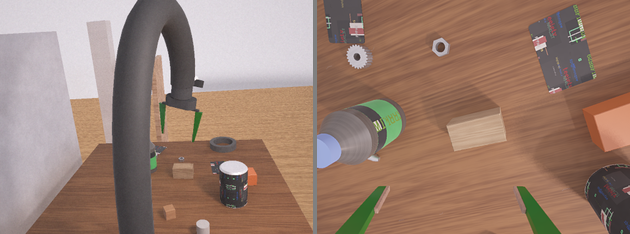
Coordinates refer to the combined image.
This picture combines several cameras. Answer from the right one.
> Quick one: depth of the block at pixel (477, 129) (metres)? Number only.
0.259
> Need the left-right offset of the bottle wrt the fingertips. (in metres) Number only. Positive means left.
+0.099
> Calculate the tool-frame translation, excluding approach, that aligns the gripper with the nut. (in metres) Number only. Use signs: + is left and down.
[+0.023, -0.106]
